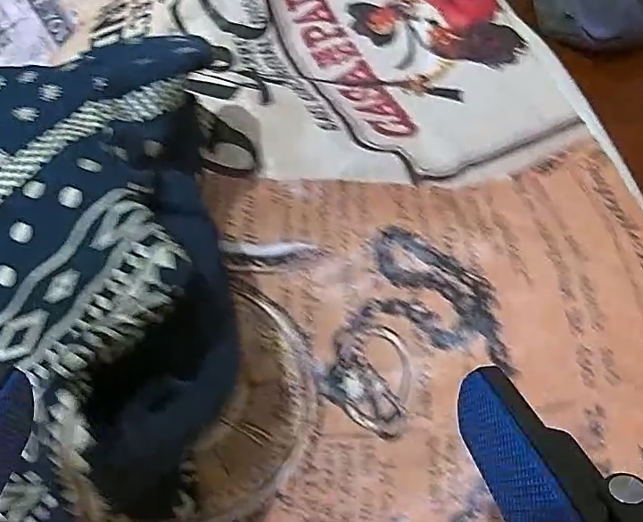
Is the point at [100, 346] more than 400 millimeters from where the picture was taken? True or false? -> False.
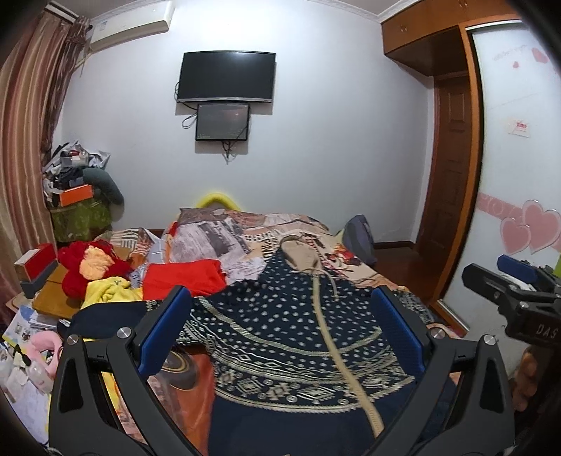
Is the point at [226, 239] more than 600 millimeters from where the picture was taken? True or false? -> True.
